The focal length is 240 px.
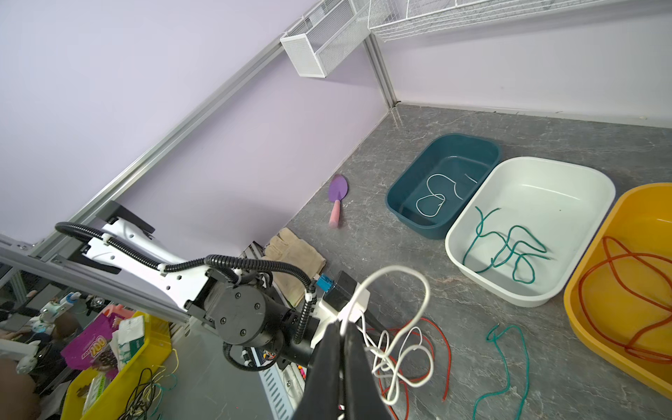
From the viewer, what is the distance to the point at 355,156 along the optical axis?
2.727ft

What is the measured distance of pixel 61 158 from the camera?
1.651 ft

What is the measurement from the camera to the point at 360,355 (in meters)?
0.07

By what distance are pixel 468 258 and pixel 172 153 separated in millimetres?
728

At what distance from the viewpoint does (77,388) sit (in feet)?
2.15

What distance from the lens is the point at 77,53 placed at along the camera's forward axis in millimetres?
467

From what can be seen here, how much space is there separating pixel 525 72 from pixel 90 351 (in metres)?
1.29

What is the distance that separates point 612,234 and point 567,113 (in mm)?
322

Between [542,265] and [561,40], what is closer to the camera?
[542,265]

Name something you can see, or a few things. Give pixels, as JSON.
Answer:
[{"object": "white cable", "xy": [399, 348]}]

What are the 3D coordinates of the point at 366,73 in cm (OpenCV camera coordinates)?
(9.7, -43.4, 85.2)

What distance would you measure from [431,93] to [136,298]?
1049mm

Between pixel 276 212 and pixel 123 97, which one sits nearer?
pixel 123 97

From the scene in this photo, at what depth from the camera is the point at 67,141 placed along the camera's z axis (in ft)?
1.64

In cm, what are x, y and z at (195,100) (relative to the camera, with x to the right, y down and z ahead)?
(-36.6, -24.0, 59.4)

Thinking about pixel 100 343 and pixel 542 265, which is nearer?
pixel 542 265

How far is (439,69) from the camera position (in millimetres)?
710

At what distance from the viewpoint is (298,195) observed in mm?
863
